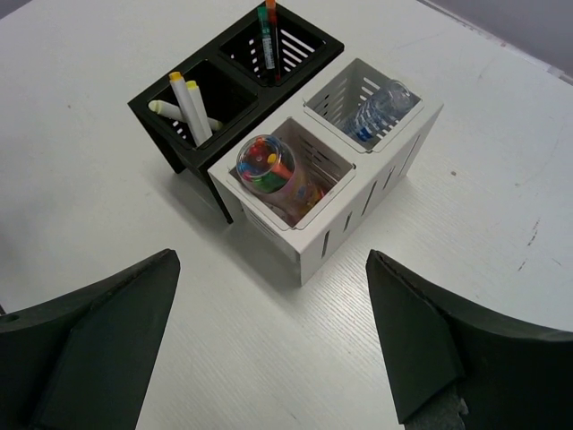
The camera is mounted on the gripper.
Fingertips: closer than 500 millimeters to the black organiser seen at x=227, y=69? Answer: Yes.
Relative to the fingertips, is the white organiser seen at x=359, y=174 or the white pen seen at x=177, y=82 nearer? Answer: The white organiser.
